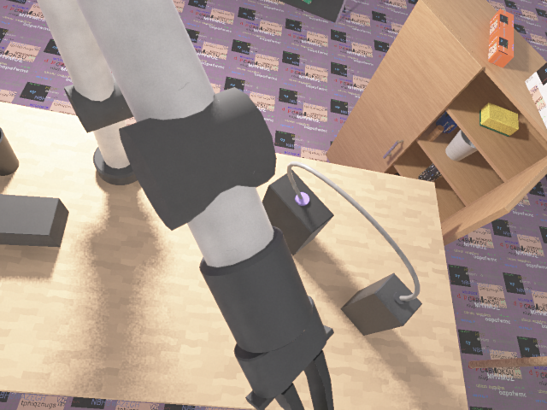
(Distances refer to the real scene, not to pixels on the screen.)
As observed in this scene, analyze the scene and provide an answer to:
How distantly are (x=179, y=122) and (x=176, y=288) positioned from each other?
1.572 ft

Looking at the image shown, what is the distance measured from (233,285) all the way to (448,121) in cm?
120.6

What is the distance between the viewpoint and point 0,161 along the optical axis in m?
0.61

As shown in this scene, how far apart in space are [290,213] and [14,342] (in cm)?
47.3

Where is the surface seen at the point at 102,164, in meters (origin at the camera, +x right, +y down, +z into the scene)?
(-0.320, -0.076, 0.662)

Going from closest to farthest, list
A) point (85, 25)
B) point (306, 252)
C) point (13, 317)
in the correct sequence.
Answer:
1. point (85, 25)
2. point (13, 317)
3. point (306, 252)

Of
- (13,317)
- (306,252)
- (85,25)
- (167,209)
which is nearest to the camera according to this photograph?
(167,209)

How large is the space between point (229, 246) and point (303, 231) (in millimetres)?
384

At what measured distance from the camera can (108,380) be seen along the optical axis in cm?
54.8

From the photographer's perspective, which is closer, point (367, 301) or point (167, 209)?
point (167, 209)

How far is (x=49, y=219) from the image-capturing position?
577mm

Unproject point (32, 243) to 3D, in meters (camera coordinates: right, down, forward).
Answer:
(-0.406, 0.066, 0.599)

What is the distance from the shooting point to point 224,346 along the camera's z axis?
1.977 ft

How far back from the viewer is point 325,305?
2.197ft

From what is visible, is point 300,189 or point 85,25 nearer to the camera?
point 85,25

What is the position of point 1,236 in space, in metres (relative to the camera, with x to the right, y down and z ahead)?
(-0.433, 0.050, 0.564)

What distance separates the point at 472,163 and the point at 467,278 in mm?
632

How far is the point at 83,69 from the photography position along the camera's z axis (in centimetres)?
46.9

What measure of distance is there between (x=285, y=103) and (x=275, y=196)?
1.31 m

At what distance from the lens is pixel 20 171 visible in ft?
2.17

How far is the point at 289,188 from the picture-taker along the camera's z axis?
2.023 feet

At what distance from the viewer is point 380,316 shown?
0.57 metres

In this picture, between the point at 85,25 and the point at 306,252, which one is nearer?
the point at 85,25
